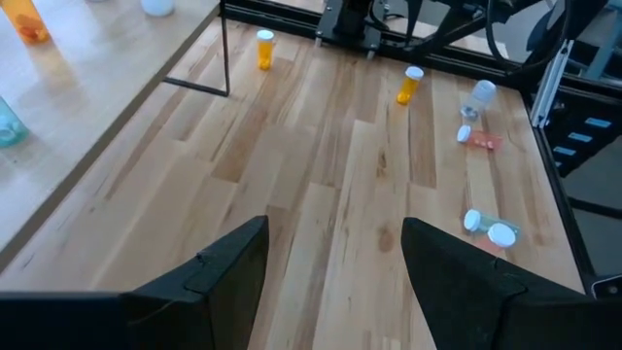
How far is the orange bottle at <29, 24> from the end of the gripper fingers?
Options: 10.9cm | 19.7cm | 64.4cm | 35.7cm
35.7cm
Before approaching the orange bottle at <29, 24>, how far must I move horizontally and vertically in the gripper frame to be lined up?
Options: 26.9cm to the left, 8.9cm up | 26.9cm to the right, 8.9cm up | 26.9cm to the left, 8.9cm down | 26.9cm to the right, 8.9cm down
26.9cm to the left, 8.9cm up
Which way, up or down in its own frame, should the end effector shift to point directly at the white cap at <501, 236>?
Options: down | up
down
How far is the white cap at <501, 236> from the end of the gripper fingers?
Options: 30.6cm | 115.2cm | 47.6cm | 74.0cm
30.6cm
